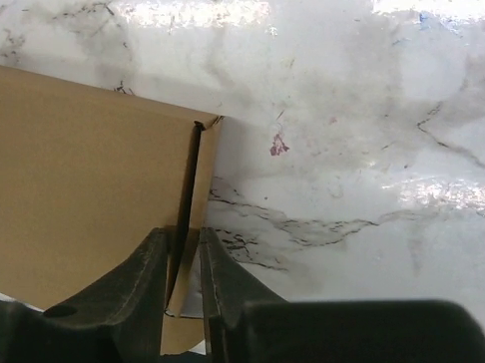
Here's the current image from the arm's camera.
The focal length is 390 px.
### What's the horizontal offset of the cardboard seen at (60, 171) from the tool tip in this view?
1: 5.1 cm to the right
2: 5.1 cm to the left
2

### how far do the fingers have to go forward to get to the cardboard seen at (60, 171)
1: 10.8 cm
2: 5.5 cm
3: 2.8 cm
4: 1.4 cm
3

